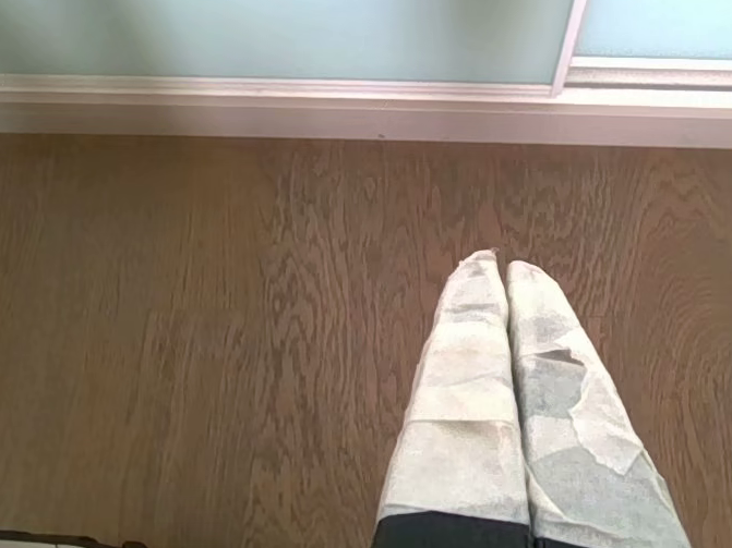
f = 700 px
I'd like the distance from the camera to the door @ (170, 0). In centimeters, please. 70.6 centimeters
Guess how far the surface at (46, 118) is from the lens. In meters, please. 0.876 meters
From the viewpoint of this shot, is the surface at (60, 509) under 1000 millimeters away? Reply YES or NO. YES
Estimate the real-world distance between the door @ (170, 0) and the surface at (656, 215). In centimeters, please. 56.2 centimeters
